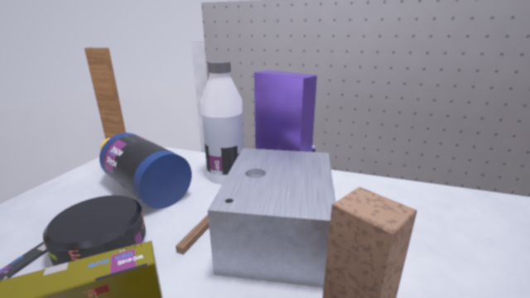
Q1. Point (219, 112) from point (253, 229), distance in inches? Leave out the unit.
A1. 7.2

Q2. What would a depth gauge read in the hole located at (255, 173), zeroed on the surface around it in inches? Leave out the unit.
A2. 0.3

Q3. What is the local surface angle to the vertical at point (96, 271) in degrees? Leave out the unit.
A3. 90

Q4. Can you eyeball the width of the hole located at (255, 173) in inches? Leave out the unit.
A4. 0.8

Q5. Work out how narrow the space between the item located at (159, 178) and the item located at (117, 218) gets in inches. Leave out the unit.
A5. 0.3

